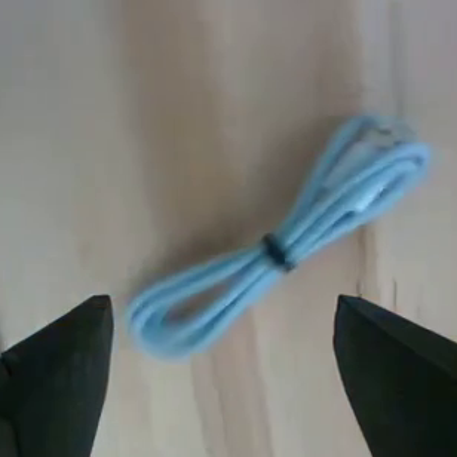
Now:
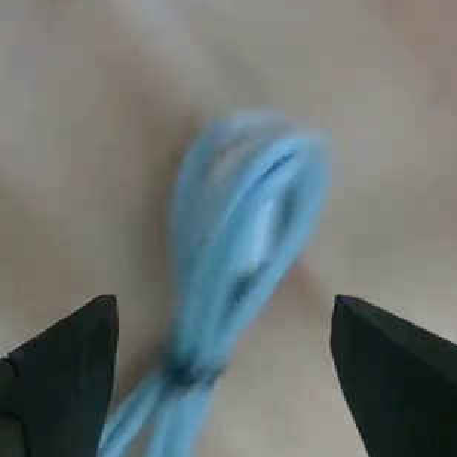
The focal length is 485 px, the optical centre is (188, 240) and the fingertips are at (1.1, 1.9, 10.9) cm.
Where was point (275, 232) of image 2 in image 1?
[375, 199]
